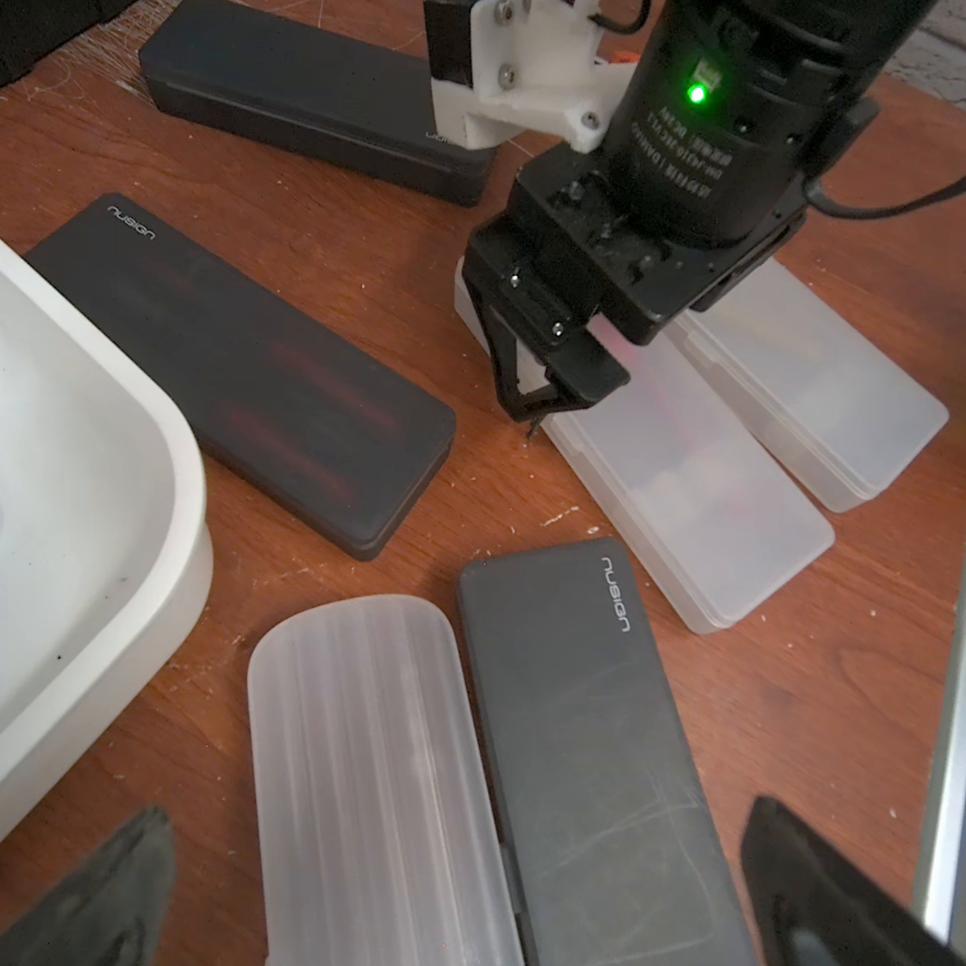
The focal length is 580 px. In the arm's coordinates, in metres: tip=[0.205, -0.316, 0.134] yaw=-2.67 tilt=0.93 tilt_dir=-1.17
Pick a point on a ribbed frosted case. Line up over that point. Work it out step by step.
Ribbed frosted case: pixel (365, 792)
Going straight down, the gripper lands at: (433, 809)
Gap right in the image ≈ -0.023 m
Gap up in the image ≈ 0.005 m
Image right, in the arm's axes = (cos(yaw), sin(yaw)) = (cos(-2.67), sin(-2.67)) = (-0.891, -0.454)
Image up, in the arm's axes = (-sin(yaw), cos(yaw)) = (0.454, -0.891)
Move = gap right × image right + gap up × image up = -0.023 × (-0.891, -0.454) + 0.005 × (0.454, -0.891) = (0.023, 0.006) m
New position = tip + move = (0.205, -0.316) + (0.023, 0.006) = (0.228, -0.310) m
Length of the move = √(0.023² + 0.006²) = 0.024 m
Lined up already (within 0.02 m)? 0.024 ≥ 0.02, so no
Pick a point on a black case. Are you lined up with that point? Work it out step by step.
Black case: pixel (597, 765)
Going straight down, the gripper lands at: (433, 809)
Gap right in the image ≈ 0.055 m
Gap up in the image ≈ 0.013 m
Image right, in the arm's axes = (cos(yaw), sin(yaw)) = (cos(-2.67), sin(-2.67)) = (-0.891, -0.454)
Image up, in the arm's axes = (-sin(yaw), cos(yaw)) = (0.454, -0.891)
Move = gap right × image right + gap up × image up = 0.055 × (-0.891, -0.454) + 0.013 × (0.454, -0.891) = (-0.043, -0.037) m
New position = tip + move = (0.205, -0.316) + (-0.043, -0.037) = (0.162, -0.353) m
Length of the move = √((-0.043)² + (-0.037)²) = 0.057 m
Lined up (within 0.02 m)? 0.057 ≥ 0.02, so no
